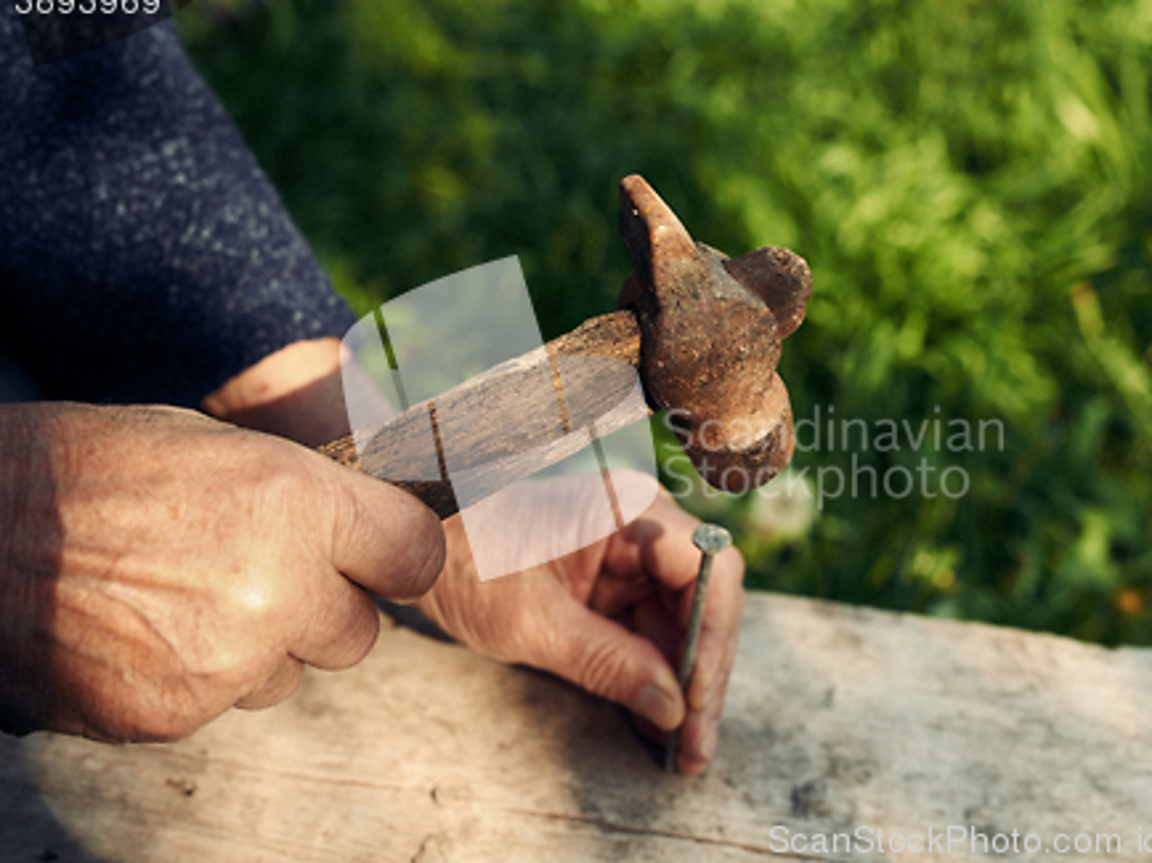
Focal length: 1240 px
Where along the depth axis is the metal nail near (696, 620), counting from the camera? Give it in inches. Number only.
=> 19.4
Is the rusty hammer head near (712, 341) less than 10 in out from the lens? Write 1 for yes and 0 for no.
=> 0
Say the depth of the hammer near (601, 362). Give it in inches. Number only.
=> 16.5
Of the spot at pixel (6, 609) and the spot at pixel (134, 245), which has the smaller depth?
=> spot at pixel (6, 609)
